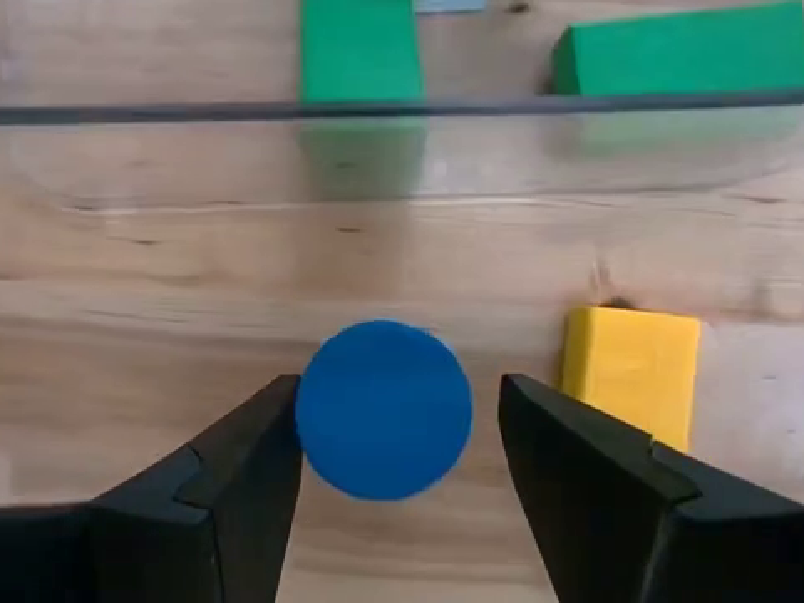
Let's figure out how wide the upright blue cylinder block is.
About 3.0 centimeters.
